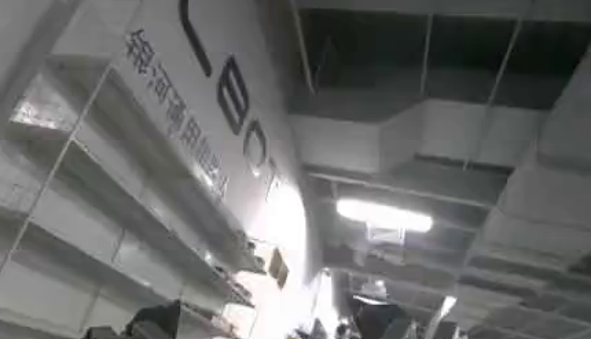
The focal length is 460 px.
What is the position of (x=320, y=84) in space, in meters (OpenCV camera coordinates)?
(0.278, -0.979, 5.447)

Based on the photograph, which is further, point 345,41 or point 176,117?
point 345,41

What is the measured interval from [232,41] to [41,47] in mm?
1942

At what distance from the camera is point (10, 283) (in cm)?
191.1

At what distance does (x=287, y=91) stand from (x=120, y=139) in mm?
3017

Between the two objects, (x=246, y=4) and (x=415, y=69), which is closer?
(x=246, y=4)

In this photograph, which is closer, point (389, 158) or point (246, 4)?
point (246, 4)

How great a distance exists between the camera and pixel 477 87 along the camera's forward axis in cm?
510.4

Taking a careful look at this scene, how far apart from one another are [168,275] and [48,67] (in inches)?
75.95

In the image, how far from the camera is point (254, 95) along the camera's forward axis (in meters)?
4.214

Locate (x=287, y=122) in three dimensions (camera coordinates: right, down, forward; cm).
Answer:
(-10.3, -53.2, 536.8)

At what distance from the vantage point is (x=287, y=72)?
16.557 feet

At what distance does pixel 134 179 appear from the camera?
2.591 metres

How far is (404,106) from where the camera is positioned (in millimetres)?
5127

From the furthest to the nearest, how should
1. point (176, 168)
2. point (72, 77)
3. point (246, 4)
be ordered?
1. point (246, 4)
2. point (176, 168)
3. point (72, 77)

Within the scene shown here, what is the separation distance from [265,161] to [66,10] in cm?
307.3

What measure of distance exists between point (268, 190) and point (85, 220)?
9.428ft

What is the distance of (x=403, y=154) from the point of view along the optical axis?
6.033 m

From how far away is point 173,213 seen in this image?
124.67 inches

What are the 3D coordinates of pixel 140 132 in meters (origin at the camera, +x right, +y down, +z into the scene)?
(-0.776, -0.185, 2.231)

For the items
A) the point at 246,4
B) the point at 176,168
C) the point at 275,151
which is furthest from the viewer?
the point at 275,151

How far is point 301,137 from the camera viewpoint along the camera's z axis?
5.706m

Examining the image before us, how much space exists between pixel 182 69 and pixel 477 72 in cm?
352.6
